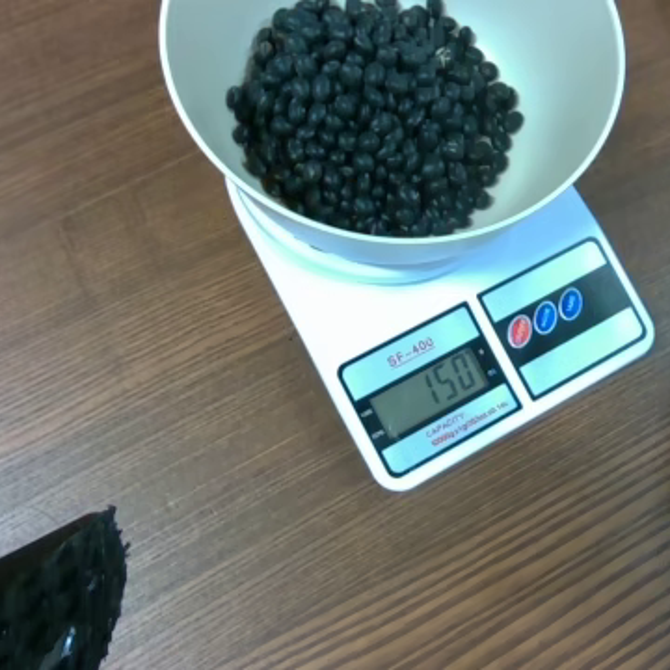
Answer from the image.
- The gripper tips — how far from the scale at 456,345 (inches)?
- approx. 7.2 in
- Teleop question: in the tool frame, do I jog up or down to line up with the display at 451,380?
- down
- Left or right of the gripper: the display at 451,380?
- right
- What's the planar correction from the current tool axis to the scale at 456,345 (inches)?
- 0.7 in right / 2.1 in down
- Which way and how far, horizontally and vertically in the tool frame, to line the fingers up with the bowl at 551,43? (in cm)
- 5.8 cm right / 7.2 cm up
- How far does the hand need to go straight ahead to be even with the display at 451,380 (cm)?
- approx. 16.6 cm
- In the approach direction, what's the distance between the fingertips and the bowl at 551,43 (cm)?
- approx. 22.2 cm
